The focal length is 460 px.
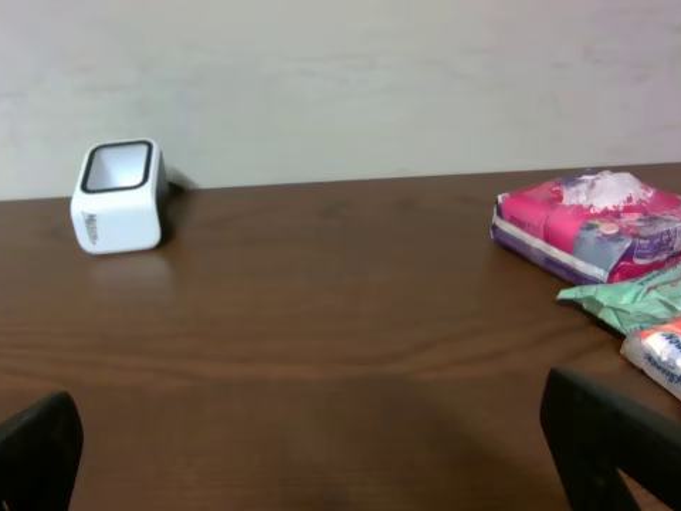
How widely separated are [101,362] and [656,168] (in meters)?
0.68

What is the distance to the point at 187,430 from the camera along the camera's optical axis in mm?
284

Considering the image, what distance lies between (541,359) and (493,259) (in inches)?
5.21

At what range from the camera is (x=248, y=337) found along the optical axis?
14.11 inches

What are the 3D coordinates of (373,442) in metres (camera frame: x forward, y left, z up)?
(0.278, -0.019, -0.112)

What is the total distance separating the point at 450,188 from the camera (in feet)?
1.93

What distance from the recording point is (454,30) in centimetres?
52.7

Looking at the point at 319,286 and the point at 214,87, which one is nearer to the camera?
the point at 319,286

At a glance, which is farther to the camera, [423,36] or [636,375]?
[423,36]

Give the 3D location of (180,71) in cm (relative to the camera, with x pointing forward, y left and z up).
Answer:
(52.3, 18.7, 21.6)

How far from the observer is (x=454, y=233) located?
0.49 meters

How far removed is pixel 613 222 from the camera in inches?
15.07

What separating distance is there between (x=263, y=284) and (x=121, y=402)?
160mm

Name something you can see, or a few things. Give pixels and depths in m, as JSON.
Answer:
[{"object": "teal packet", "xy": [656, 290], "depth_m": 0.346}]

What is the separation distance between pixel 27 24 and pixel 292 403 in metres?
0.51

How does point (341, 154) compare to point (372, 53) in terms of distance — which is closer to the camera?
point (372, 53)

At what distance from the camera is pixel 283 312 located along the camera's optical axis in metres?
0.38

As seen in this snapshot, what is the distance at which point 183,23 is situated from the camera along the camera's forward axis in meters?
0.49
